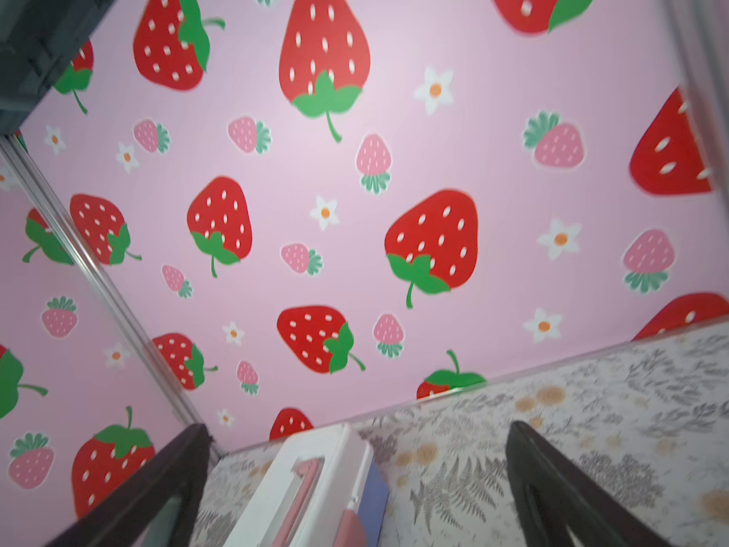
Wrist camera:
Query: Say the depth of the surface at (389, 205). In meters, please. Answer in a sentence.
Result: The surface at (389, 205) appears at a camera distance of 0.566 m.
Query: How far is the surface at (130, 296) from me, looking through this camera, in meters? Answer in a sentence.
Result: The surface at (130, 296) has a depth from the camera of 0.813 m.
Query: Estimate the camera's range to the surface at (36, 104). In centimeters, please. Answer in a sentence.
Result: The surface at (36, 104) has a depth from the camera of 69.8 cm.
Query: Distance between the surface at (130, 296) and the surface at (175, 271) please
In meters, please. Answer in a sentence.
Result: The Euclidean distance from the surface at (130, 296) to the surface at (175, 271) measures 0.183 m.
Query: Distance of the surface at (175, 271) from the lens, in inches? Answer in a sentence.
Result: The distance between the lens and the surface at (175, 271) is 29.5 in.
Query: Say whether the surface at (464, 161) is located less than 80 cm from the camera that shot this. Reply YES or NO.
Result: YES
